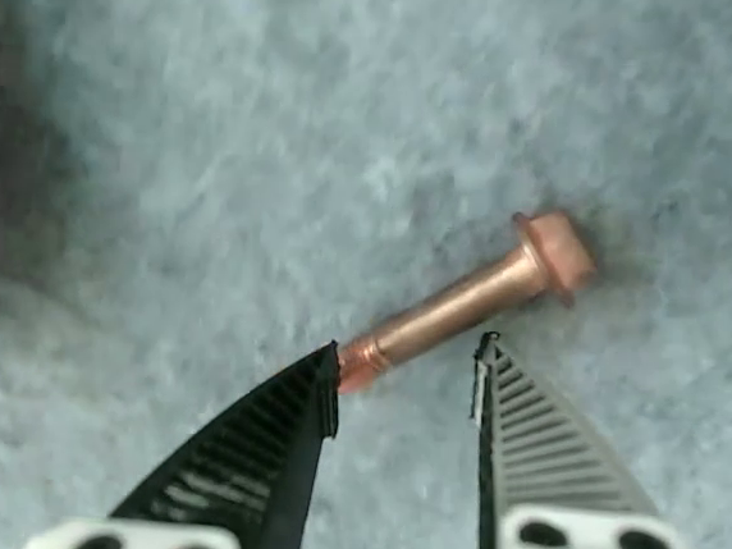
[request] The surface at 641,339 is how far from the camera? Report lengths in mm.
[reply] It's roughly 124 mm from the lens.
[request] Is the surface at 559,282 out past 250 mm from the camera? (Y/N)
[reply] N
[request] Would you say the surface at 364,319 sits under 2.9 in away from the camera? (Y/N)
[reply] N
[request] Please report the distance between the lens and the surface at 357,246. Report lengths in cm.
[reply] Depth: 12.1 cm.
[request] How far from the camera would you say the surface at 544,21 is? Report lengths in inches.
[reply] Somewhere near 4.0 in.
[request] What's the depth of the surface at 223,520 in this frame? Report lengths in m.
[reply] The depth is 0.082 m.
